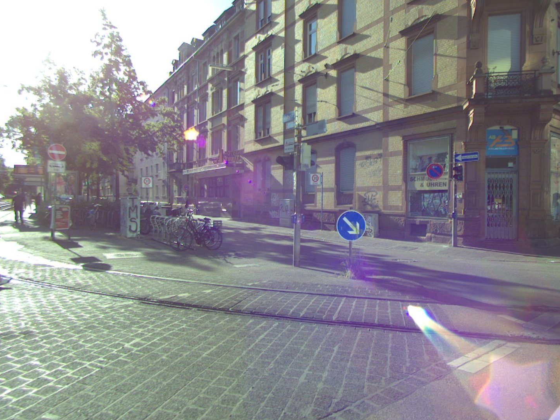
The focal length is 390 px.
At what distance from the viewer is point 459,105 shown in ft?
45.4

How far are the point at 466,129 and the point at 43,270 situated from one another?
13704 mm

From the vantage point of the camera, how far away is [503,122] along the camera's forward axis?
1356cm

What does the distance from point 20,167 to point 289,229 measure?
56.4 ft

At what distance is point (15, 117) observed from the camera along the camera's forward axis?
1298 inches

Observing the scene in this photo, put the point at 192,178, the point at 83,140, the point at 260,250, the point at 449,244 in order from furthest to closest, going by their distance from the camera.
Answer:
the point at 192,178 > the point at 83,140 > the point at 449,244 > the point at 260,250

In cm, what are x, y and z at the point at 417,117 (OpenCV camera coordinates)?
(549, -356, 1544)

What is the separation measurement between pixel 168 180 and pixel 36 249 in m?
35.8

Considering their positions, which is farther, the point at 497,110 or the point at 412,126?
the point at 412,126

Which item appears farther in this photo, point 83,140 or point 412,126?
point 83,140

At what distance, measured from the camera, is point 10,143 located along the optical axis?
114ft

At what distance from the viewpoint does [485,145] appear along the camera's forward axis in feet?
45.0

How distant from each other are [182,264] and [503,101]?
11211 millimetres

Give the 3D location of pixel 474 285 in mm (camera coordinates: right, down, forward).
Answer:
(5350, 2002, 10843)

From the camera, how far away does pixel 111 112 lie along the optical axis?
27.9 metres

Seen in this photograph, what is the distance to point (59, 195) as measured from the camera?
21232mm

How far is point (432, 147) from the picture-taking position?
15.8 meters

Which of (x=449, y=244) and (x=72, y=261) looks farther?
(x=449, y=244)

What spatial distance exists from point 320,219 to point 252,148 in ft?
30.4

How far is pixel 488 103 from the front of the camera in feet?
41.9

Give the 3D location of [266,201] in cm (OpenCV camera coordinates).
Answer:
(-96, -56, 2653)

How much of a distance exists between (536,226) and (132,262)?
12987mm

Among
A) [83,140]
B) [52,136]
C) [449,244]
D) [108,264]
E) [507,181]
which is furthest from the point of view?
[52,136]
